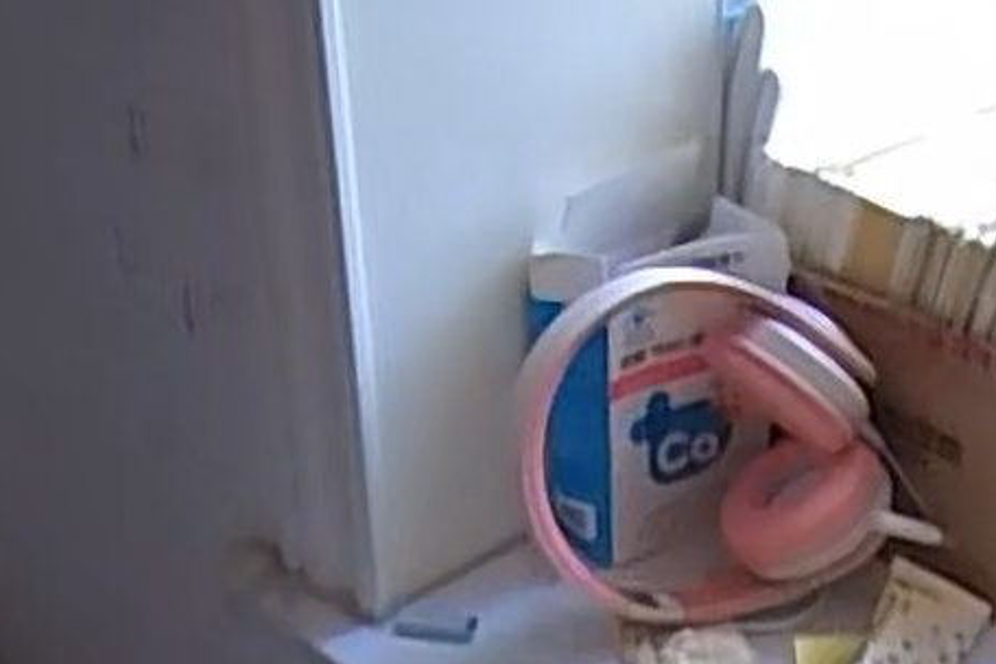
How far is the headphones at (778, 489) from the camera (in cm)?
75.1
